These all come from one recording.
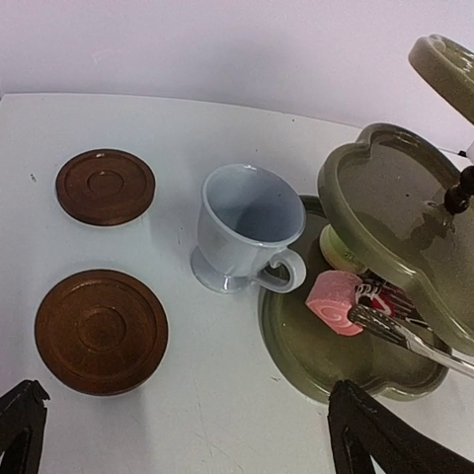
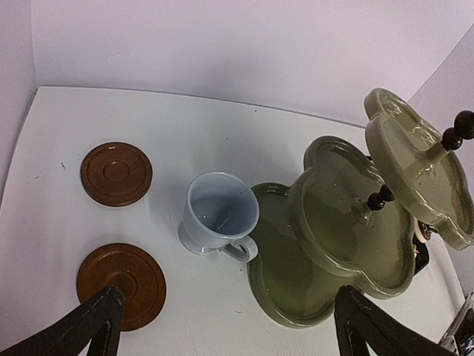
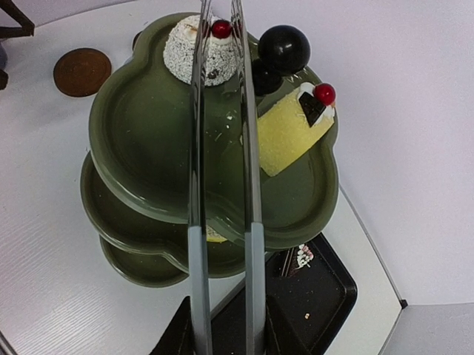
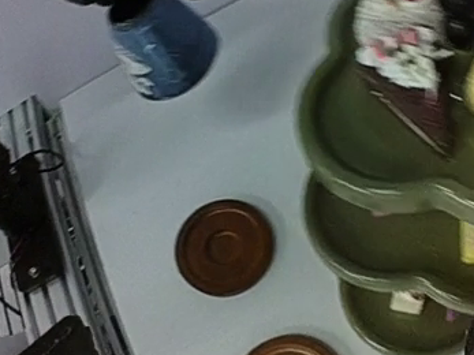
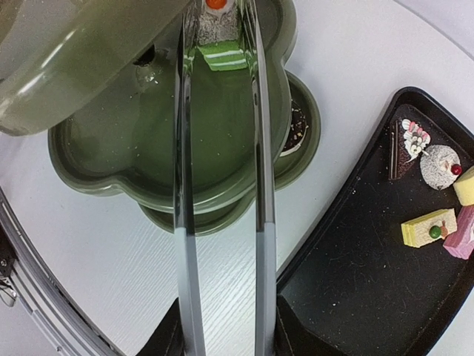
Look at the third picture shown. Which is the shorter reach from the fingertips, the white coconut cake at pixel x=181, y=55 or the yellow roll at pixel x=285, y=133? Nearer: the yellow roll
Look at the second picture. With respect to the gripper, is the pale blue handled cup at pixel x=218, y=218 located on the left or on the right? Should be left.
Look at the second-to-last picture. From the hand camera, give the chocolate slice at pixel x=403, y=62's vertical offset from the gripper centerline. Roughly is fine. Around 5 millimetres up, I think.
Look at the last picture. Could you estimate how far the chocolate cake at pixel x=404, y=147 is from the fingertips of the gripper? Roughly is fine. About 257 millimetres from the chocolate cake at pixel x=404, y=147.
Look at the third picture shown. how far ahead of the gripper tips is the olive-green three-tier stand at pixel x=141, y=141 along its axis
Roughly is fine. Around 83 millimetres forward.
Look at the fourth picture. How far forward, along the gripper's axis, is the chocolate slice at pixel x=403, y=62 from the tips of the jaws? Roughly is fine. About 160 millimetres.
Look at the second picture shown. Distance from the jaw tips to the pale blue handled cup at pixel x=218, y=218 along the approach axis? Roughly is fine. Around 218 millimetres to go.
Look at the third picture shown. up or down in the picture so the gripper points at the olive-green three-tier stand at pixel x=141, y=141 Shift up.
